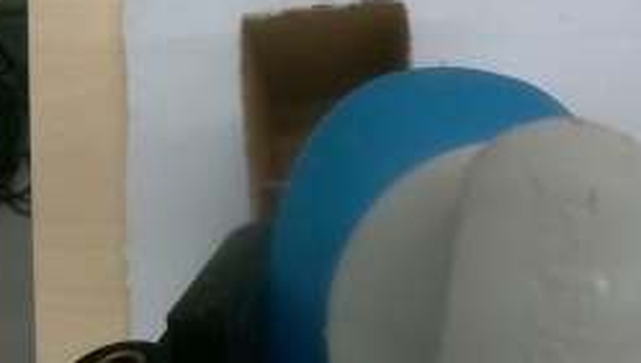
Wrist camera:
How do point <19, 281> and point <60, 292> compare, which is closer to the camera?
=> Point <60, 292>.
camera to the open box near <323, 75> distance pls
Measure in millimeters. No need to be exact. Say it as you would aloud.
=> Four hundred thirty-two millimetres.
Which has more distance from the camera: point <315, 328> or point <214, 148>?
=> Point <214, 148>.
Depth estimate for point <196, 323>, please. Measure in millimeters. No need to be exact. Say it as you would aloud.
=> Seventy-one millimetres.
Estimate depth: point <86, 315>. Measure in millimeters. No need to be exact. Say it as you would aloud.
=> Four hundred eighty-nine millimetres.
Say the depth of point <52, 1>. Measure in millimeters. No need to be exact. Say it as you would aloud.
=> Five hundred forty millimetres.
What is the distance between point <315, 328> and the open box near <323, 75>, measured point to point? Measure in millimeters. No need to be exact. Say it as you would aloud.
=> Three hundred seventy-two millimetres.
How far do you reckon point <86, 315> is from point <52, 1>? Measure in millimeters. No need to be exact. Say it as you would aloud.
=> Two hundred eighty-one millimetres.
